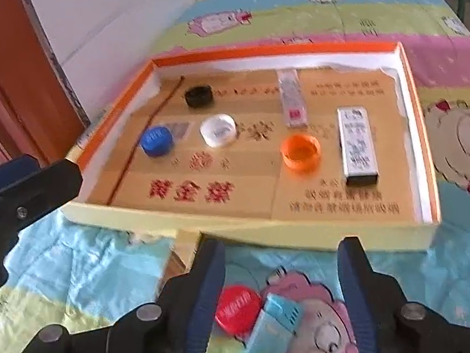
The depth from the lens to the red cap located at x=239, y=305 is 18.7 centimetres.
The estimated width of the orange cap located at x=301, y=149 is 3.1 centimetres.
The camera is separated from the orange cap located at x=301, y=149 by 27.5 centimetres.
